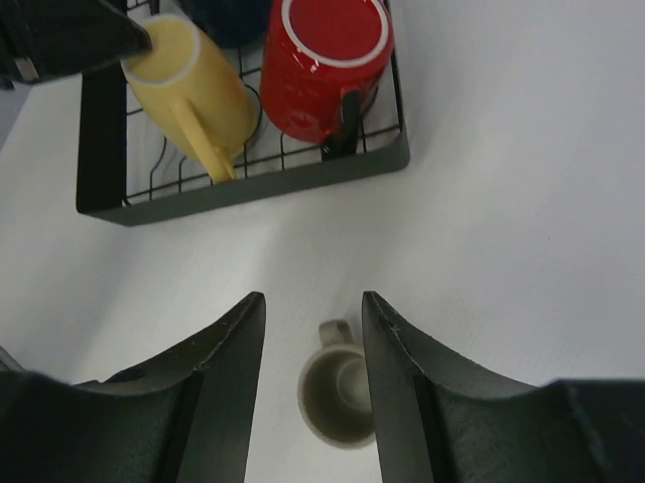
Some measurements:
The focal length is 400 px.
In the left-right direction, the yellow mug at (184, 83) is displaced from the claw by 9 cm to the left.
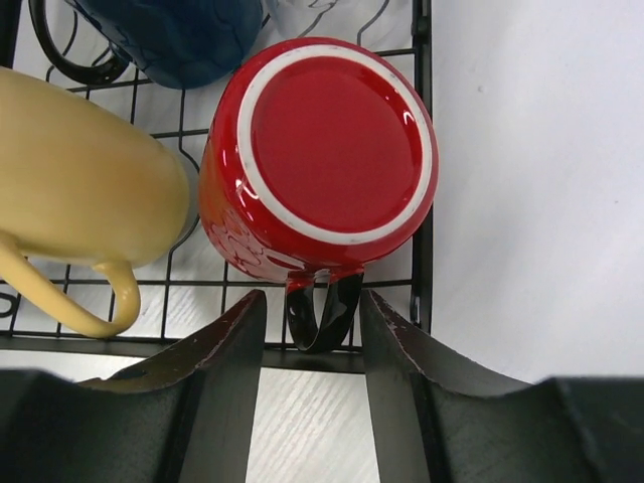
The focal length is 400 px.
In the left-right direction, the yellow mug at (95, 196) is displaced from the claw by 9 cm to the left.
